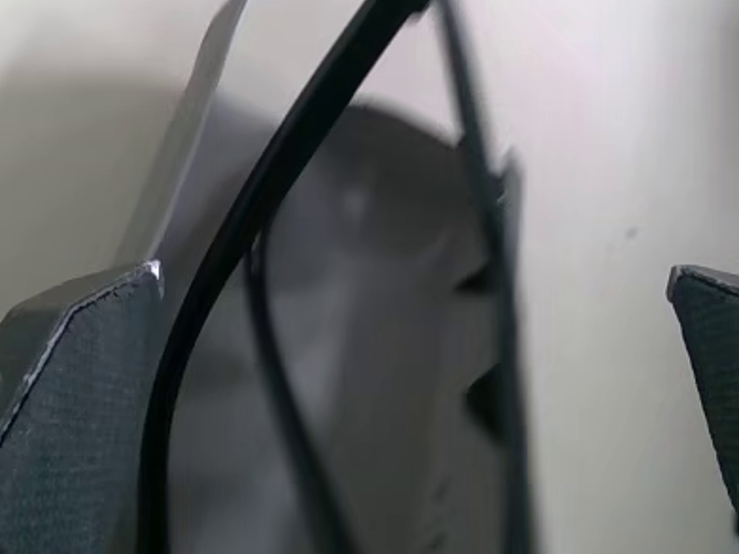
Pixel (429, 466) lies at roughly 0.175 meters from the camera.
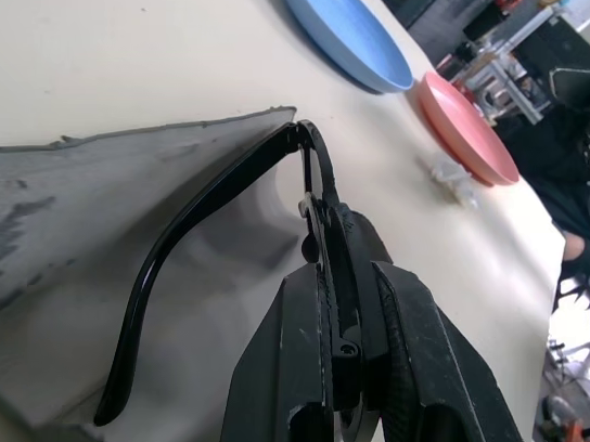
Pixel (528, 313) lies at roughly 0.380 meters from the camera.
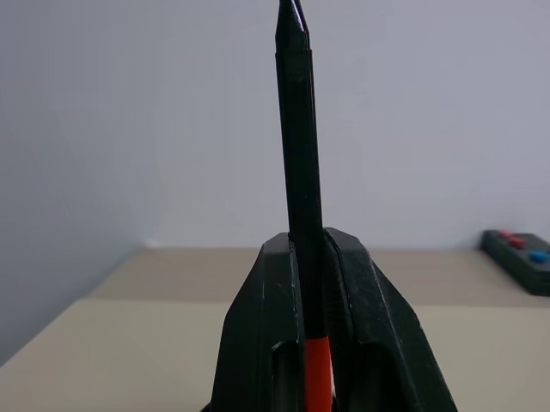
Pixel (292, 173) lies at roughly 0.092 meters from the camera.
